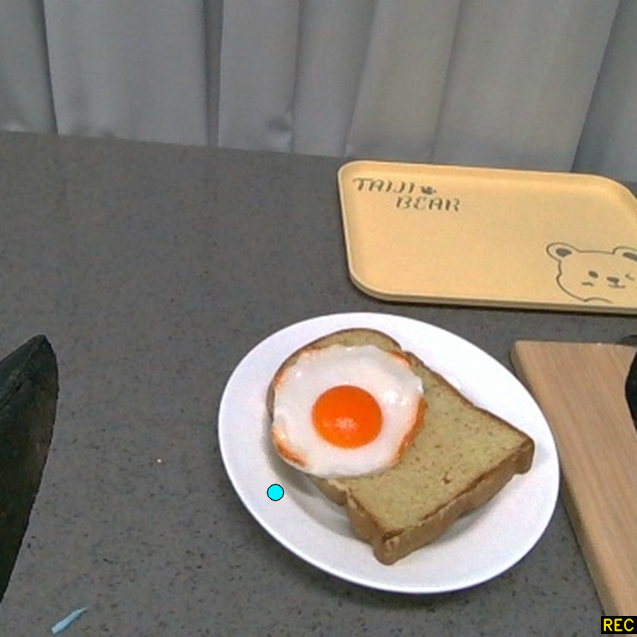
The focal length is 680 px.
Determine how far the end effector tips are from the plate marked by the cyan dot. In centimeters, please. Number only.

29.9

